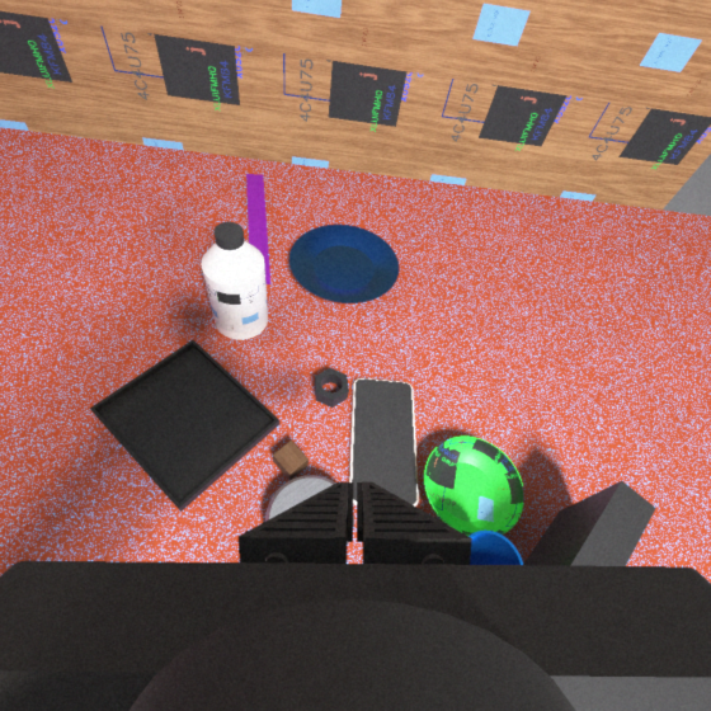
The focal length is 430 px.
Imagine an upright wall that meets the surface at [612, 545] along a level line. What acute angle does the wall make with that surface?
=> 90°
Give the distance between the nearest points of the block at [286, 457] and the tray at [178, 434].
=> 2.7 centimeters
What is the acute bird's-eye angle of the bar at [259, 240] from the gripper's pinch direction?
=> 80°
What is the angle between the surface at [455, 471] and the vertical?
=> 89°
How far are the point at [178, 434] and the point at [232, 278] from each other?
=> 18.0 centimeters
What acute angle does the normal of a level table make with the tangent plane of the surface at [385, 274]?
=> 72°
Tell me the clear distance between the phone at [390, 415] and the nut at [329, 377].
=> 0.7 centimeters
